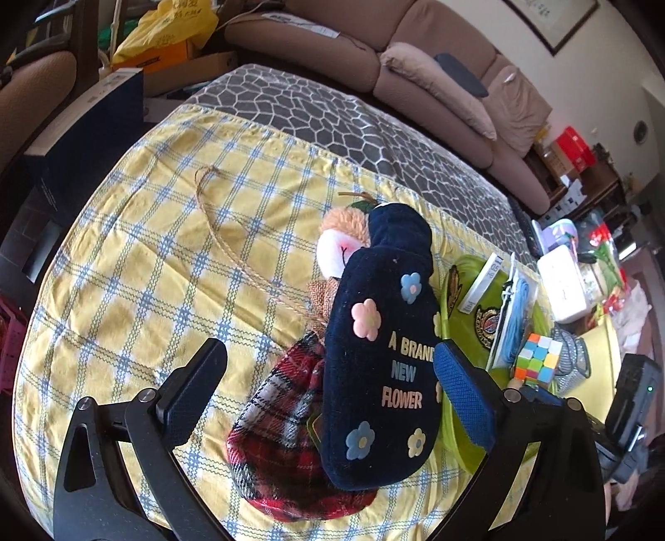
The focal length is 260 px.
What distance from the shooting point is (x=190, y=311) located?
152mm

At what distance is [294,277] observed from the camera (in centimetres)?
19.7

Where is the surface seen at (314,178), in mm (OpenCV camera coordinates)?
(-17, -94, 257)

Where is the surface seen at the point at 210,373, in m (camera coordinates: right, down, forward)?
(-0.047, 0.041, 0.086)

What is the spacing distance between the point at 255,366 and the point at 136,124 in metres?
0.865

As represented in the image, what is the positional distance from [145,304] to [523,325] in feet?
1.297

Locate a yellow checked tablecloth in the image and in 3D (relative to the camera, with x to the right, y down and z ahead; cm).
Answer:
(146,266), at (-12.8, -0.1, 14.6)

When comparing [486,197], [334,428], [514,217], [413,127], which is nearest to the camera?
[334,428]

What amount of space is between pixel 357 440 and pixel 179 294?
0.460 feet

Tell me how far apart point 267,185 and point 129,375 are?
0.195 m

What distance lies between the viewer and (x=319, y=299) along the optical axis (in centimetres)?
17.3

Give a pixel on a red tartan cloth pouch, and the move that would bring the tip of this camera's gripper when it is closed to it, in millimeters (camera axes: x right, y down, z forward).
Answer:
(279, 441), offset (-30, 67, -6)

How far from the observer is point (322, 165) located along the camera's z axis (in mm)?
275

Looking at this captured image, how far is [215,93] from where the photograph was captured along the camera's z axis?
267 millimetres

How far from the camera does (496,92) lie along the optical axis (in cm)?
101.8

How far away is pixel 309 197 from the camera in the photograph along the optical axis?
0.240 metres

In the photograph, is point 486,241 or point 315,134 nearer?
point 315,134

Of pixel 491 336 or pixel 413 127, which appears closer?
pixel 491 336

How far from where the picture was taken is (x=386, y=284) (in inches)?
5.60
